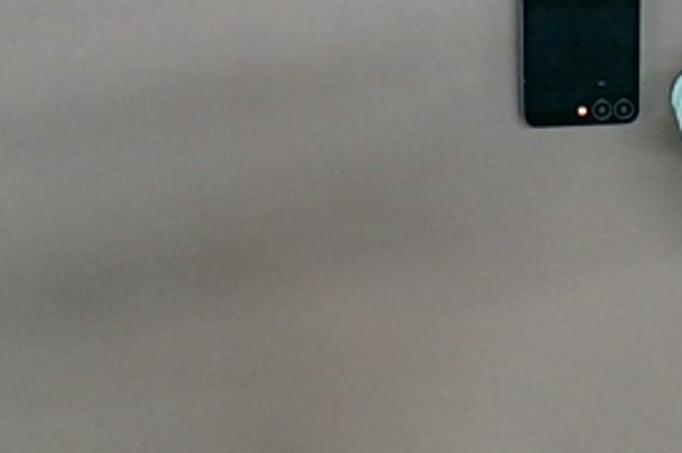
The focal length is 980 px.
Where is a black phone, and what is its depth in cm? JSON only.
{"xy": [577, 33], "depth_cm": 58.2}
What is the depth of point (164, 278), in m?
0.628
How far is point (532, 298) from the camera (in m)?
0.628
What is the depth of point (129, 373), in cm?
64.4
